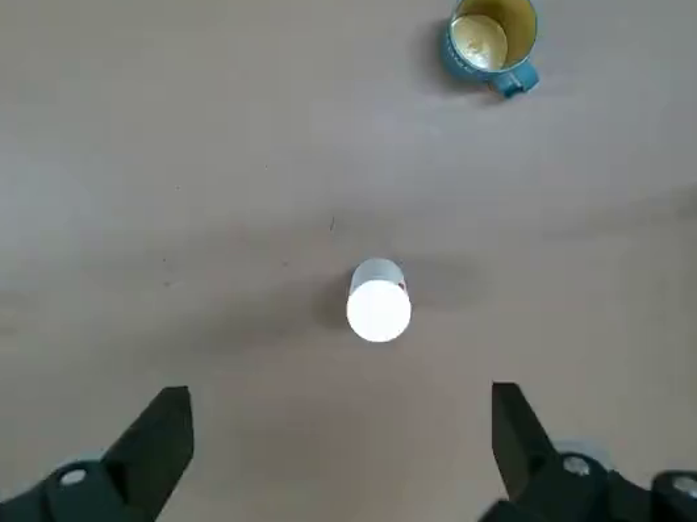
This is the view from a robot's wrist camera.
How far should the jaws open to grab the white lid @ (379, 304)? 5.5 cm
